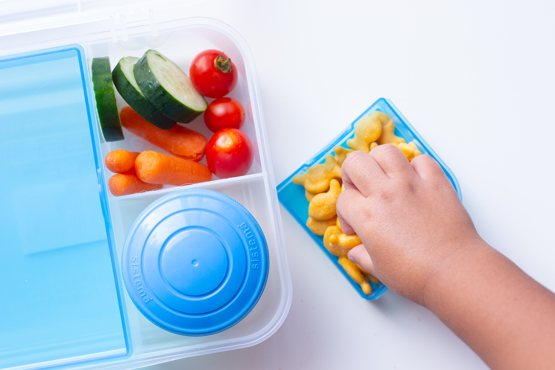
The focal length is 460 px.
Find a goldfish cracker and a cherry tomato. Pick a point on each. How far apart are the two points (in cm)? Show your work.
Goldfish cracker: at (319, 176), depth ≈ 23.9 cm
Cherry tomato: at (229, 153), depth ≈ 22.6 cm
Difference in the image plane ≈ 4.6 cm
Depth difference = 23.9 − 22.6 = 1.3 cm
Total distance = √(difference in the image plane² + depth difference²) = √(4.6² + 1.3²) = 4.8 cm
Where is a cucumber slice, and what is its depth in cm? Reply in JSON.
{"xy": [106, 100], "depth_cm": 21.5}
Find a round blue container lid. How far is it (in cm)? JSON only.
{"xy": [194, 262], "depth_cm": 19.8}
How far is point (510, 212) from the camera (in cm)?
25.7
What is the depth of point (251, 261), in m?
0.203
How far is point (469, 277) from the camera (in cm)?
17.7
